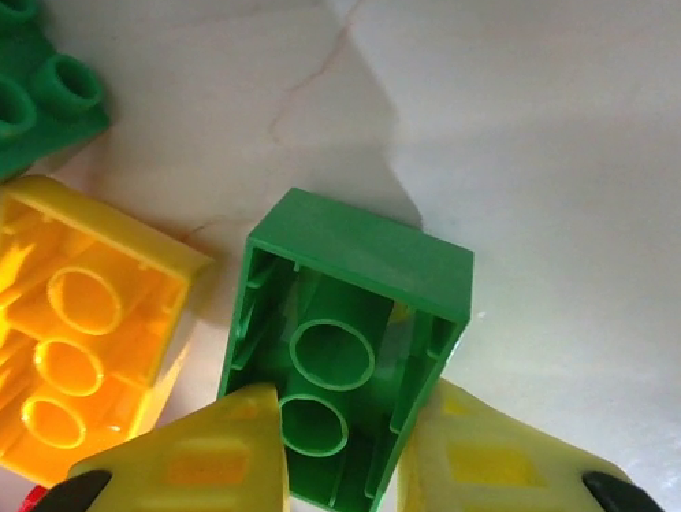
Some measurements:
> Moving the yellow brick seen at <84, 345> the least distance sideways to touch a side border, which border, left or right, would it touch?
left
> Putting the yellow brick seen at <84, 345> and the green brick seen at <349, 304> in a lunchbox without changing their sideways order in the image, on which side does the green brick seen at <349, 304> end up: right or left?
right
